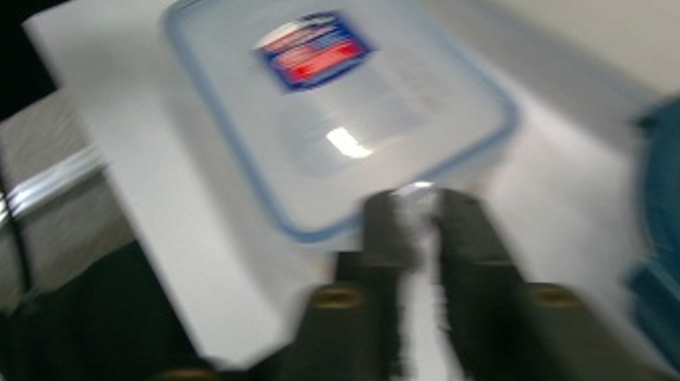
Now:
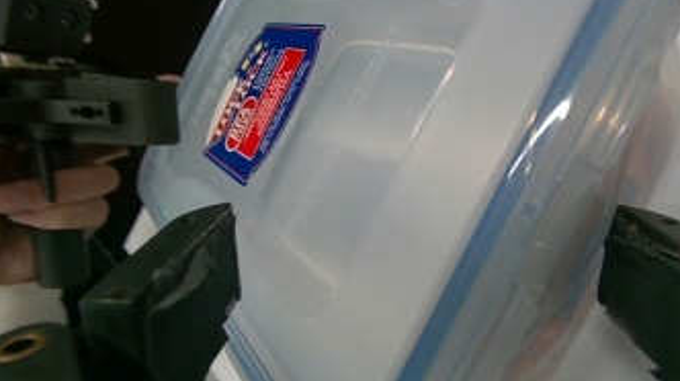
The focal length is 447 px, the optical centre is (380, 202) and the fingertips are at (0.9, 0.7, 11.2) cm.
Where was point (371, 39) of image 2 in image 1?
[393, 81]
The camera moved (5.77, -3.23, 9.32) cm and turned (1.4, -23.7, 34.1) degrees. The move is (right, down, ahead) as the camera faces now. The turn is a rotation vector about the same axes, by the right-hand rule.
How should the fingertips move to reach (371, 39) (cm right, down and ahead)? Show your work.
Match in image 1: (393, 81)
Lens distortion: small
With the camera's turn undone = (393, 81) rotated by (-1.4, 23.7, -34.1) degrees = (503, 43)
Shift in x = 503 - 371 = 132 px
Pixels from centre = 503 - 380 = 123 px
Depth = (focal length * move right - pixels from centre * move ahead) / shift = (447 * 5.77 - 123 * 9.32) / 132 = (2579.19 - 1146.36) / 132 = 1432.83 / 132 = 10.9 cm
Right of the camera = (x - centre x) * depth / focal length = (371 - 380) * 10.9 / 447 = -0.2 cm
Down from the camera = (y - centre y) * depth / focal length = (39 - 202) * 10.9 / 447 = -4.0 cm
From the fingertips = (right, down, depth) - fingertips = (-0.2, -4.0, 10.9) - (0.9, 0.7, 11.2) = (-1.1, -4.7, -0.3) cm
Between the fingers? no
